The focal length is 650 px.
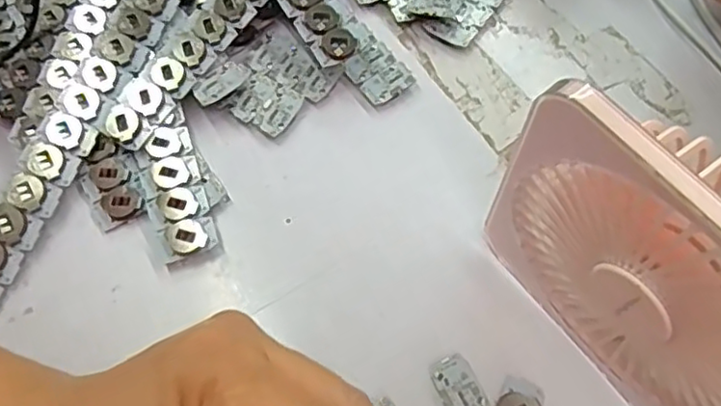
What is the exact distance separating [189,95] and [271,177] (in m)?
0.06

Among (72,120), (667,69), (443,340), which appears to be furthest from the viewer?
(667,69)

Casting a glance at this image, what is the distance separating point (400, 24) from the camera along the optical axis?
384mm

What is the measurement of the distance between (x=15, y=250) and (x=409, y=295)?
0.20 meters

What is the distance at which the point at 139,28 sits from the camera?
355 mm

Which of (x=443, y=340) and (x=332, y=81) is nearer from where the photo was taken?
(x=443, y=340)

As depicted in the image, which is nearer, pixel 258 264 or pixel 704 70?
pixel 258 264

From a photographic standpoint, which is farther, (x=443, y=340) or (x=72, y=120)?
(x=72, y=120)

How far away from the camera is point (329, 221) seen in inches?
13.02

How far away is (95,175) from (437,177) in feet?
0.58

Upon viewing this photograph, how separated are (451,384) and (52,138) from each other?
0.23 m

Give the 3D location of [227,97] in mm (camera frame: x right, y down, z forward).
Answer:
(-72, -57, 350)

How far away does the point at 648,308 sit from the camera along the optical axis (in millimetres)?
232

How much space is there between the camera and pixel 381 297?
1.028 ft

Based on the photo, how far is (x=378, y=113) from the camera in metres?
0.35

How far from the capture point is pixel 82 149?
13.20 inches

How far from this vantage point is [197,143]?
0.34 metres

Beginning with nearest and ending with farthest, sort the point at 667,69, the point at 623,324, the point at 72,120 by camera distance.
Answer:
the point at 623,324 < the point at 72,120 < the point at 667,69

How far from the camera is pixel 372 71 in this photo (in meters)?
0.36

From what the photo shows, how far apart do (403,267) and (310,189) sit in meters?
0.06

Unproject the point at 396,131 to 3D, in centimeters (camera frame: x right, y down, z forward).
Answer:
(1.9, -3.9, 34.9)

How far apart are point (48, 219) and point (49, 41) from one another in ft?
0.34

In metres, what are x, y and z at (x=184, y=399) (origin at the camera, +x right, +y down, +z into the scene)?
(-0.051, 0.056, 0.188)
